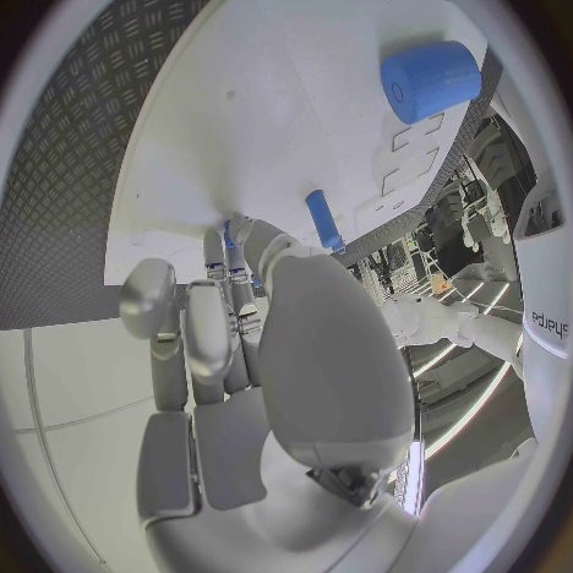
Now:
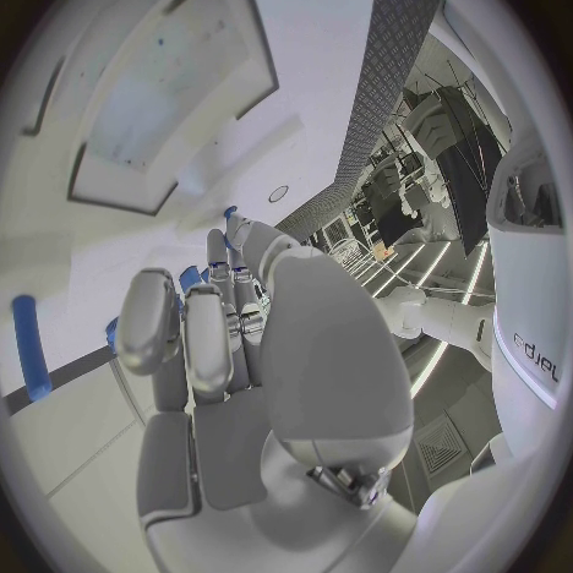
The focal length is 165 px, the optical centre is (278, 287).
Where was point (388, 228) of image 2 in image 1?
[449, 259]
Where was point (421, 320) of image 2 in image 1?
[474, 331]
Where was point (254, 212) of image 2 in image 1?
[385, 212]
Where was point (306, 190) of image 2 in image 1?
[407, 206]
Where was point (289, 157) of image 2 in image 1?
[412, 187]
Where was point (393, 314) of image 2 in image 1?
[452, 321]
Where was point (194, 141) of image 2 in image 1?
[406, 177]
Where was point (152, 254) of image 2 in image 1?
[345, 215]
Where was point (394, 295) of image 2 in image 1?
[453, 305]
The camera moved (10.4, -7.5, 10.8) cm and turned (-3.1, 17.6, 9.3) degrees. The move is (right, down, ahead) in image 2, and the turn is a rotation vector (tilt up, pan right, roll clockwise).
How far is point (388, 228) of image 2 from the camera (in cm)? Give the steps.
Same point in image 1: (449, 259)
Lens distortion: too large to triangulate
Estimated depth: about 259.5 cm
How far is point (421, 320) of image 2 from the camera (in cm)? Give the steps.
Same point in image 1: (474, 331)
Lens distortion: too large to triangulate
Estimated depth: about 35.3 cm
